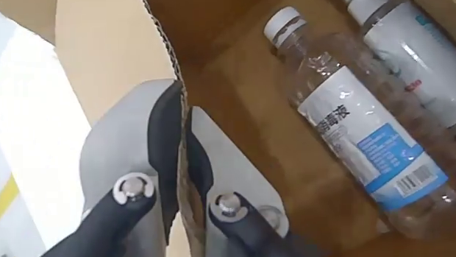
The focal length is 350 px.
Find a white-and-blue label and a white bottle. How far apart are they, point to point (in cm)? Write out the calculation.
White-and-blue label: pixel (337, 110), depth ≈ 24.0 cm
White bottle: pixel (410, 43), depth ≈ 22.8 cm
Offset in the image plane ≈ 6.2 cm
Depth offset = 24.0 − 22.8 = 1.2 cm
Distance = √(offset in the image plane² + depth offset²) = √(6.2² + 1.2²) = 6.3 cm
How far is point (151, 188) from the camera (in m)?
0.09
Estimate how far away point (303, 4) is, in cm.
29.4
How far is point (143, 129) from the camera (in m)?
0.10
